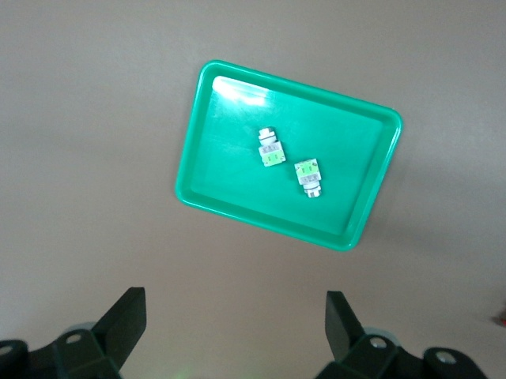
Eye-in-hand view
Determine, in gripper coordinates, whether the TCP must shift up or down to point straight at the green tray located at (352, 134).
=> You'd move up.
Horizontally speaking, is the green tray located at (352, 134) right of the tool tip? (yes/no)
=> yes
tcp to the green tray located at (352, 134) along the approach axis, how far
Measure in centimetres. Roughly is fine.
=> Around 37 cm forward.
